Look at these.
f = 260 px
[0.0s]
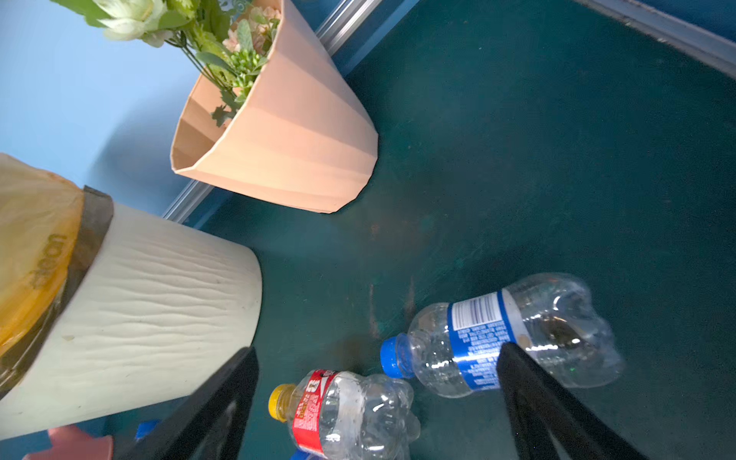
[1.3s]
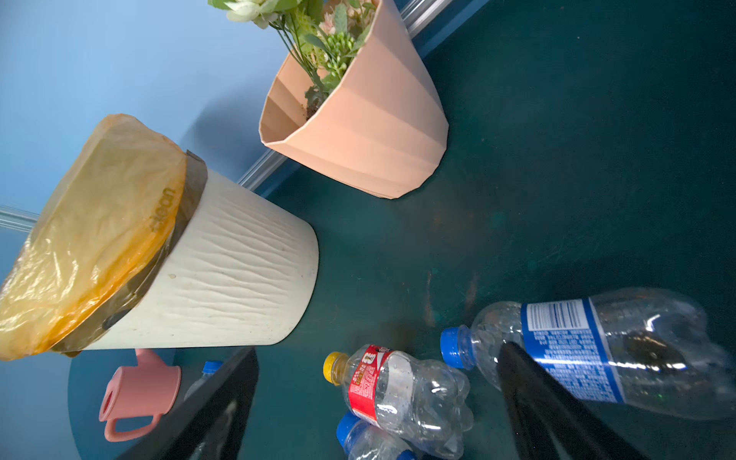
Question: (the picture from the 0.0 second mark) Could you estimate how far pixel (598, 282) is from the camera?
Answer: Looks like 18.5 cm.

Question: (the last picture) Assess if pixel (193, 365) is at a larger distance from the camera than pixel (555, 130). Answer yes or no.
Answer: Yes.

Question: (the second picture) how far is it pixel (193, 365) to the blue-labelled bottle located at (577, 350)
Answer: Somewhere around 76.6 cm.

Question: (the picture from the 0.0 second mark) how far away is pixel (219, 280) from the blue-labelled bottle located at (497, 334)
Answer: Roughly 35.1 cm.

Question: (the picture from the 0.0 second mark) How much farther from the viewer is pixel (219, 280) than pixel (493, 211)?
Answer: Pixel (219, 280) is farther by 11.5 cm.

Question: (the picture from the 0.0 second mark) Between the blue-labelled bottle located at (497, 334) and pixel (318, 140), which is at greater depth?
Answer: Pixel (318, 140), I'd say.

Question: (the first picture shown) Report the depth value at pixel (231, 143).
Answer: Roughly 21.0 cm.

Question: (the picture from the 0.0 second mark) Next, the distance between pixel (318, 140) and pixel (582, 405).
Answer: It comes to 24.6 cm.

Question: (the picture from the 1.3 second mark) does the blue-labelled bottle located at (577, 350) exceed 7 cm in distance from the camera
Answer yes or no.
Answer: Yes.

